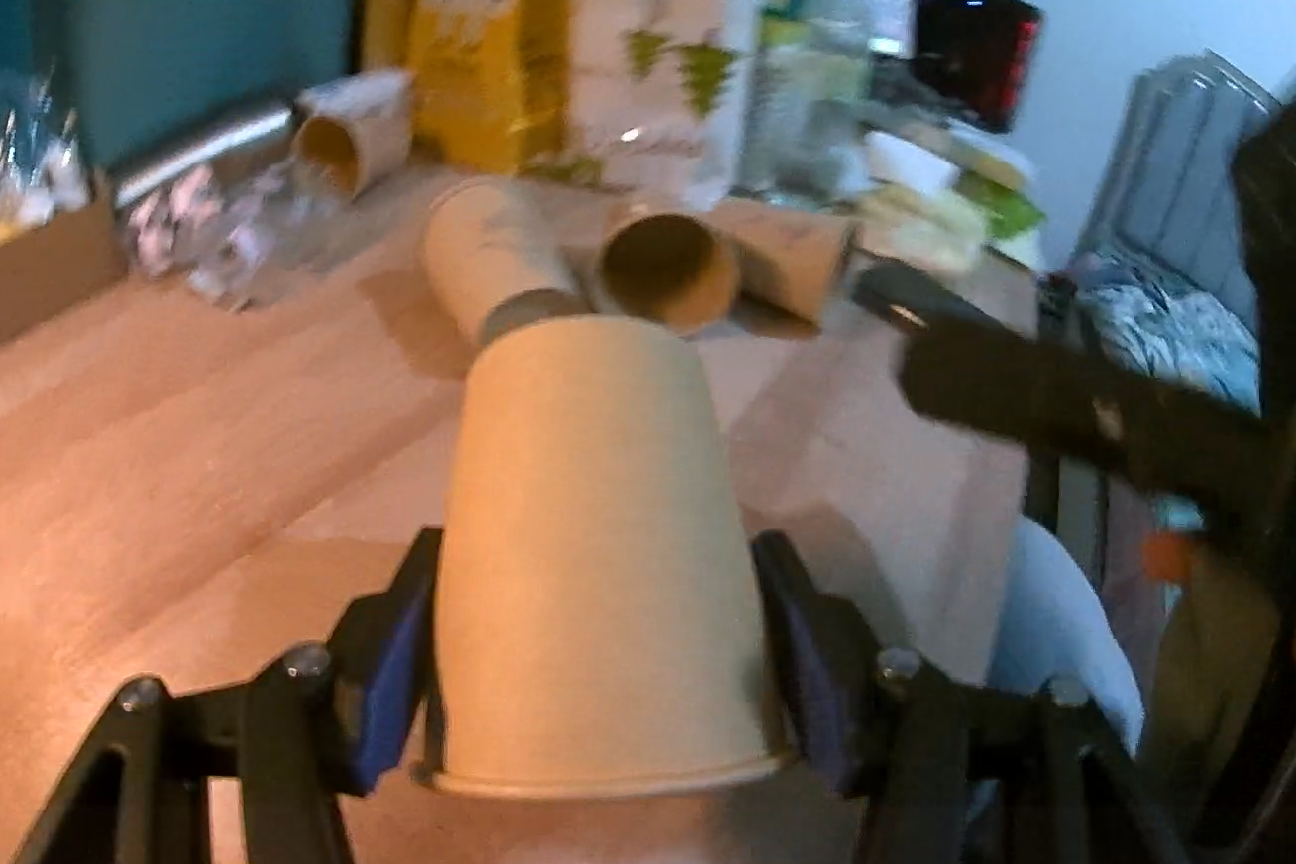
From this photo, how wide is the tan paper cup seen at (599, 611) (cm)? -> about 4.8 cm
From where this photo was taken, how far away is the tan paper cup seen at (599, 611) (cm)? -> about 7.7 cm
